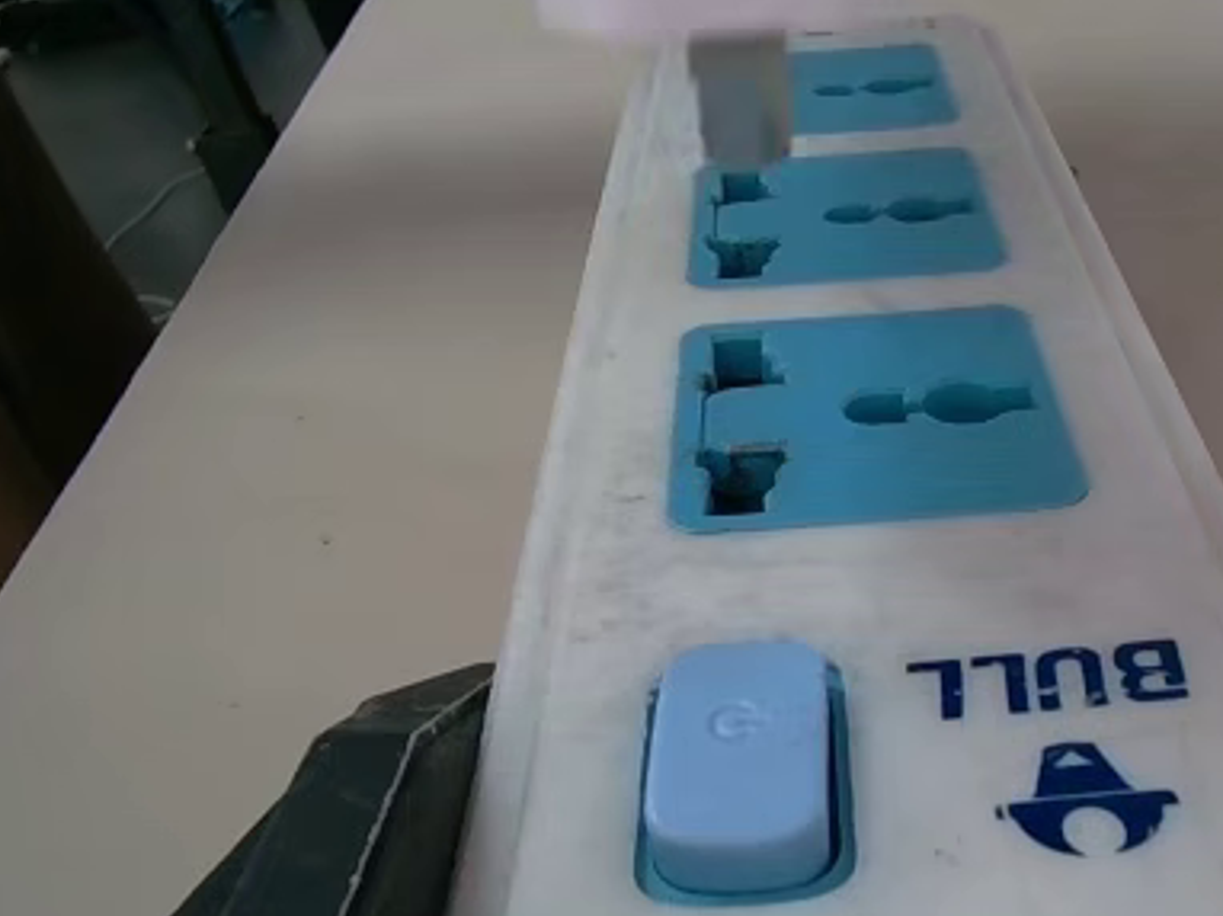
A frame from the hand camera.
the pale blue switch_width: 1.0cm
depth reading for the pale blue switch: 6.9cm
